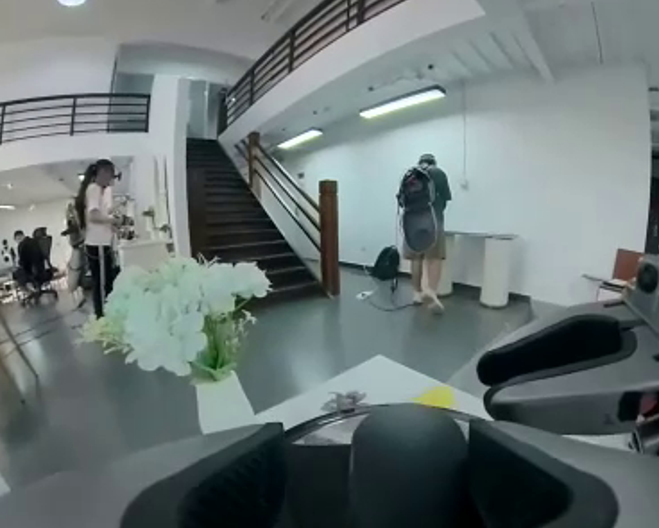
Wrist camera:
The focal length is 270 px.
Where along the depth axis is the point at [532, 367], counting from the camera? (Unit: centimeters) Approx. 13 centimetres
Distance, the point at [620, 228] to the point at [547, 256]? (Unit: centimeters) Approx. 79 centimetres
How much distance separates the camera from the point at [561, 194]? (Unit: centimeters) Approx. 209 centimetres
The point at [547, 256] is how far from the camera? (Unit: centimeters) Approx. 225 centimetres
